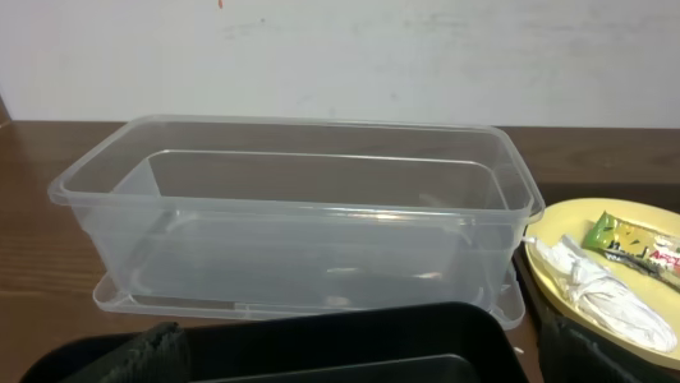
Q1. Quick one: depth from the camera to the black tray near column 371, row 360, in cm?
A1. 26.9

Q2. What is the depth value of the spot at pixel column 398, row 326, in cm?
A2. 26.1

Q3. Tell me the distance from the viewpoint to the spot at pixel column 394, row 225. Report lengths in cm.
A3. 25.5

